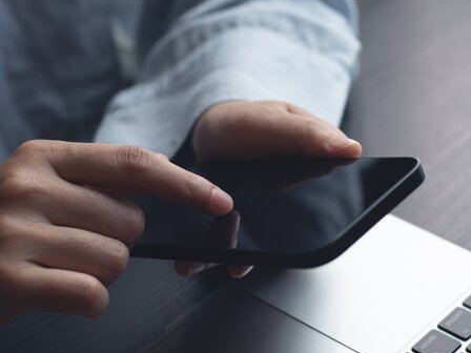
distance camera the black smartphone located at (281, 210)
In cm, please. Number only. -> 59.9
